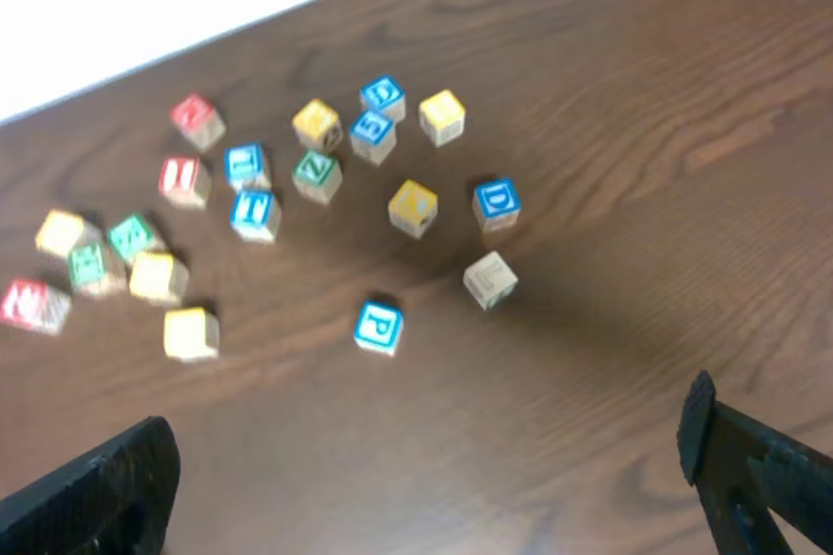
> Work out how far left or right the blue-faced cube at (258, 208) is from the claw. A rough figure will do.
14 cm left
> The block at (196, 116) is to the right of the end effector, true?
no
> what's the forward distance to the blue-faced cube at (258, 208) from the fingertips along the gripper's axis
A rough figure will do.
32 cm
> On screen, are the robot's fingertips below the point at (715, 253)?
yes
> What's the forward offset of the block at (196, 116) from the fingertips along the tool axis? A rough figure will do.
39 cm
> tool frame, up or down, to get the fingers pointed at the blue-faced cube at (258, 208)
down
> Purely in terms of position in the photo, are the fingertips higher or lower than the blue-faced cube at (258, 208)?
lower
